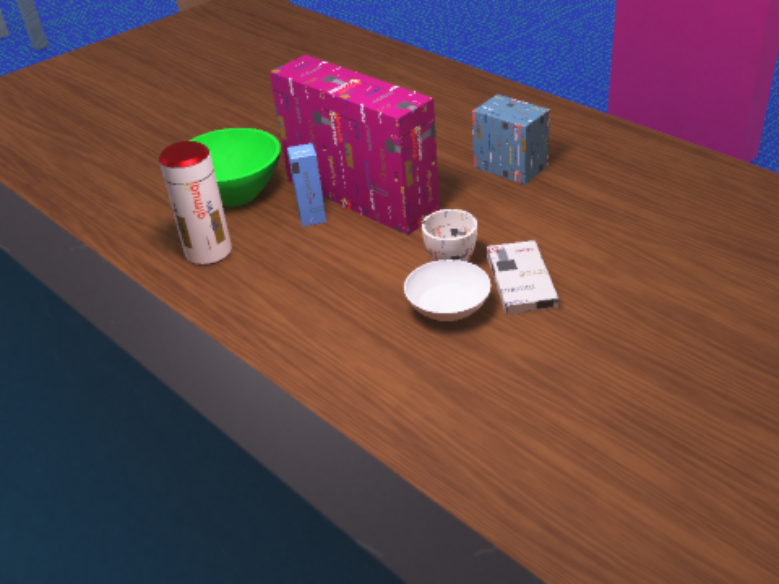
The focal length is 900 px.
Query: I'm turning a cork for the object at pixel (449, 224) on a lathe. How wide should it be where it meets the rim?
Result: 2 inches
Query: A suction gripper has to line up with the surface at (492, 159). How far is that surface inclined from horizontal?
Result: 90 deg
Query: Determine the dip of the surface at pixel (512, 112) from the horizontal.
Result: 1 deg
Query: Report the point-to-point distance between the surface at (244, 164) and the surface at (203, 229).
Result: 8 inches
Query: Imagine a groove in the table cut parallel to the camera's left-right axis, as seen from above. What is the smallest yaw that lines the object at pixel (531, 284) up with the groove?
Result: 84 deg
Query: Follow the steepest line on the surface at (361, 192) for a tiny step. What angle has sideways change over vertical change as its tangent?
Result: 0 deg
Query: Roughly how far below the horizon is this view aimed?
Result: 38 deg
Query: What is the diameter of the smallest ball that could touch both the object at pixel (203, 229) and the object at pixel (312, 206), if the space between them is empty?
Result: 3 inches
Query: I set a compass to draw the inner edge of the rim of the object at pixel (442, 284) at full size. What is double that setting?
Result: 3 inches
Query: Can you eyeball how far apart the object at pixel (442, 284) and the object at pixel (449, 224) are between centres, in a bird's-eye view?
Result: 3 inches
